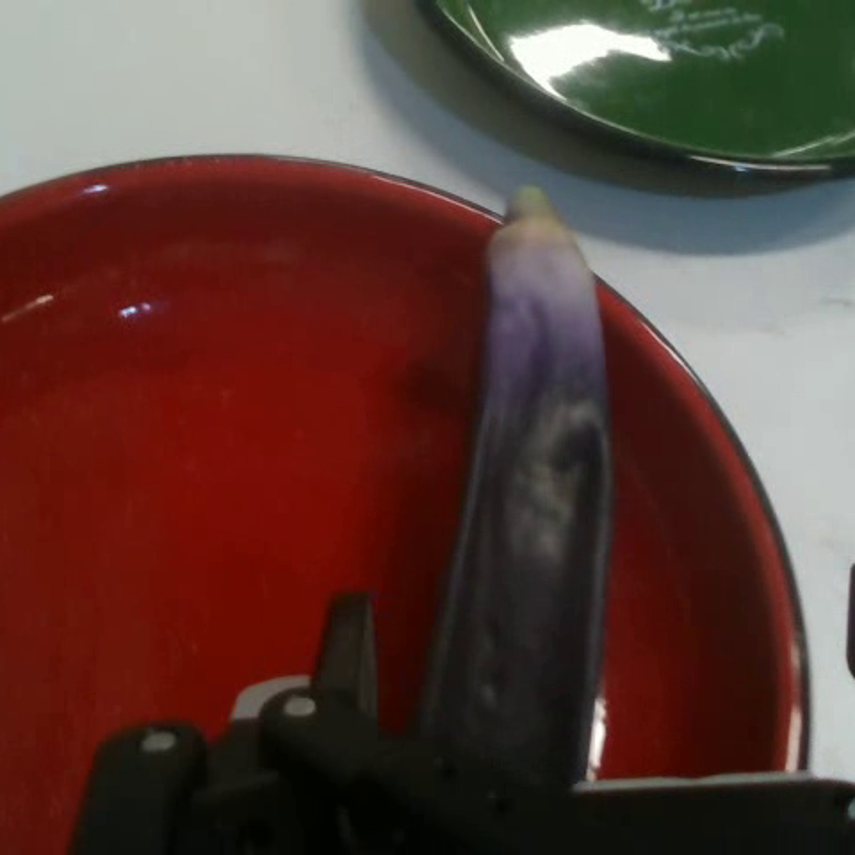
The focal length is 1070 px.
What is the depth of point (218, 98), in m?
0.348
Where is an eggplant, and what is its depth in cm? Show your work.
Location: (510, 693)
Edge pixels: (470, 476), (611, 497)
Apparent span = sqrt((611 - 470)^2 + (497 - 476)^2) = 143 px
True span: about 3.1 cm
Distance = focal length * true span / apparent span = 1070 * 3.1 / 143 = 23.2 cm
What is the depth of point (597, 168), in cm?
35.3
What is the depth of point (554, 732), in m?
0.210
